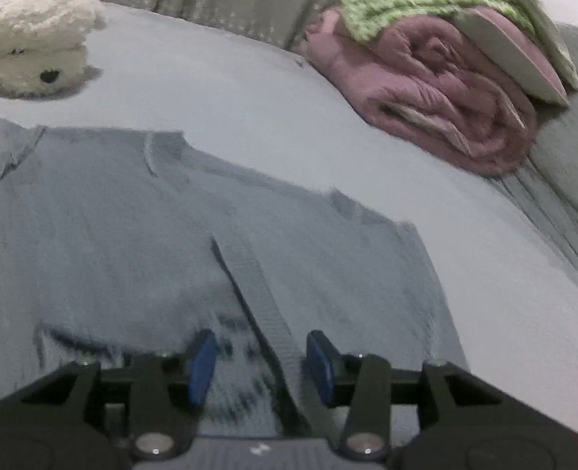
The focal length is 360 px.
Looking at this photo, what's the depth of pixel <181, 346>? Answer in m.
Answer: 0.146 metres
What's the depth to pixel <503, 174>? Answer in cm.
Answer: 81.8 centimetres
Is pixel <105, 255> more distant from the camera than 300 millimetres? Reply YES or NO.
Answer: NO
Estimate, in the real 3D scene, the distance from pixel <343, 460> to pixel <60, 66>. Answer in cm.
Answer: 39.1 centimetres
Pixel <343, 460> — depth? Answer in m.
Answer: 0.056 metres
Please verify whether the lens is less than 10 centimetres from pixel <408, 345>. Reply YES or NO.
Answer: NO
